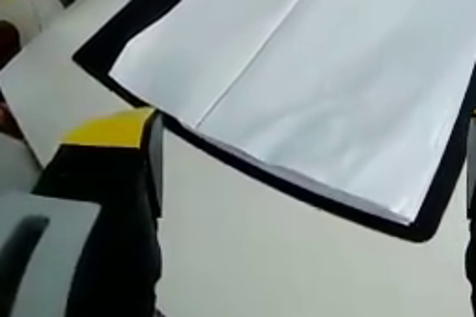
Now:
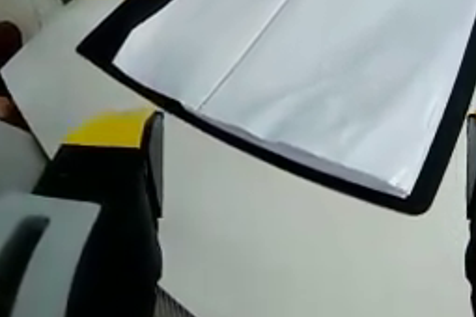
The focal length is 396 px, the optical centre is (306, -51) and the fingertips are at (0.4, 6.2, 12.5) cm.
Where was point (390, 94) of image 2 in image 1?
[393, 118]
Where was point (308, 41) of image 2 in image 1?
[310, 59]
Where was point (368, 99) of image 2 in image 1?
[371, 123]
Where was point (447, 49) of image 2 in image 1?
[452, 70]
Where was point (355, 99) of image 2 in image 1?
[358, 122]
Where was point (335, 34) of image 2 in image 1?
[337, 52]
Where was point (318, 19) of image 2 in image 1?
[320, 35]
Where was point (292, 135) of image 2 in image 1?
[292, 158]
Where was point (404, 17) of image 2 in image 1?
[408, 34]
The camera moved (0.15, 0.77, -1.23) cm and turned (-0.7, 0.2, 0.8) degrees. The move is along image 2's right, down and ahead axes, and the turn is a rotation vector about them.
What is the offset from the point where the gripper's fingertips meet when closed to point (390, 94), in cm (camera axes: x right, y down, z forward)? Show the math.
In image 1: (393, 118)
Lens distortion: too large to triangulate
Depth ≈ 26.0 cm
Right of the camera ≈ 5.9 cm
Down from the camera ≈ 10.2 cm
Offset = (right, down, depth) - fingertips = (5.9, 10.2, 26.0) - (0.4, 6.2, 12.5) = (5.5, 4.0, 13.5) cm
Is that point where the fingertips would close? no
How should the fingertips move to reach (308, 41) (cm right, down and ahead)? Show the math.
In image 1: (310, 59)
Lens distortion: small
Corrected for the turn = (310, 59) rotated by (0.7, -0.2, -0.8) degrees = (310, 54)
Disparity in y = 54 - 41 = 13 px
Pixels from centre = 54 - (-51) = 105 px
Depth = (focal length * move down - pixels from centre * move ahead) / disparity = (396 * 0.77 - 105 * (-1.23)) / 13 = (304.92 - (-129.15)) / 13 = 434.07 / 13 = 33.4 cm
Right of the camera ≈ 0.2 cm
Down from the camera ≈ 8.0 cm
Offset = (right, down, depth) - fingertips = (0.2, 8.0, 33.4) - (0.4, 6.2, 12.5) = (-0.2, 1.8, 20.9) cm
Is that point where the fingertips would close? no
